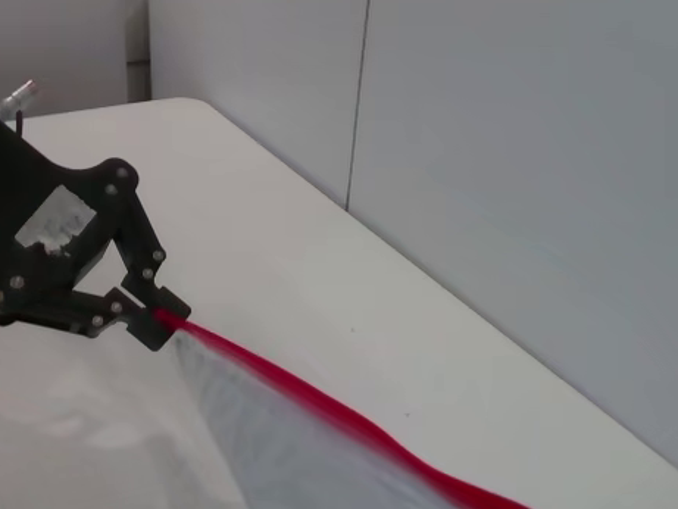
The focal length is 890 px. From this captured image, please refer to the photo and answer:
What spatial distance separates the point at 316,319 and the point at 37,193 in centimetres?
24.7

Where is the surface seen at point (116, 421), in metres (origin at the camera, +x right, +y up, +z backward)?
(-0.121, -0.091, -0.491)

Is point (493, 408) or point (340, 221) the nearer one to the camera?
point (493, 408)

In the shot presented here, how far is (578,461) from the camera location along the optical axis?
49.8 centimetres

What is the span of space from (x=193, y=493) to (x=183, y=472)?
15 mm

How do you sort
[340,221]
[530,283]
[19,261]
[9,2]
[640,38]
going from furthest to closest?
[9,2] → [340,221] → [530,283] → [640,38] → [19,261]

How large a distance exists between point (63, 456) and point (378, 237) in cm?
30.7

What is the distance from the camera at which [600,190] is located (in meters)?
0.498

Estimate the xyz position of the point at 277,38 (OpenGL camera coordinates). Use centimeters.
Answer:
(-5.1, 17.9, -74.5)

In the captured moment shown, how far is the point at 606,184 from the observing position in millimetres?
493

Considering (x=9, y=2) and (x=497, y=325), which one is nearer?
(x=497, y=325)

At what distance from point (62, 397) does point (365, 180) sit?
291 millimetres

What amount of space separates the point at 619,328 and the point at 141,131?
0.480m

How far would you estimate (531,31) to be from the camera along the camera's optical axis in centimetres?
51.2

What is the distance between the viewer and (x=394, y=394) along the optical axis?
1.742 feet

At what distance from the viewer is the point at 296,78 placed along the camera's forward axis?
73.7 cm

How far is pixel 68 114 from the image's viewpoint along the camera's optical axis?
2.722 feet

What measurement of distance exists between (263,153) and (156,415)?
354 millimetres

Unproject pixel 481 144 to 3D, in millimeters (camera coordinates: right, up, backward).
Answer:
(92, 70, -570)

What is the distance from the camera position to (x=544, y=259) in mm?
547

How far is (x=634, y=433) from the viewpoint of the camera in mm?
522

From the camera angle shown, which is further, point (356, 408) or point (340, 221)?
point (340, 221)

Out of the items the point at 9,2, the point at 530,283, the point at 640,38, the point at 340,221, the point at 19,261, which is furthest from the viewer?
the point at 9,2
